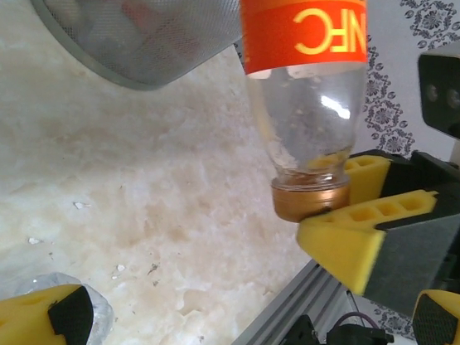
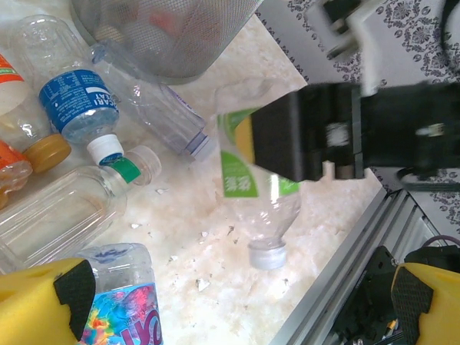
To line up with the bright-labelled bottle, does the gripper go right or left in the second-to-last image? right
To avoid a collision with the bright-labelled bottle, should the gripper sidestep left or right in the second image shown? right
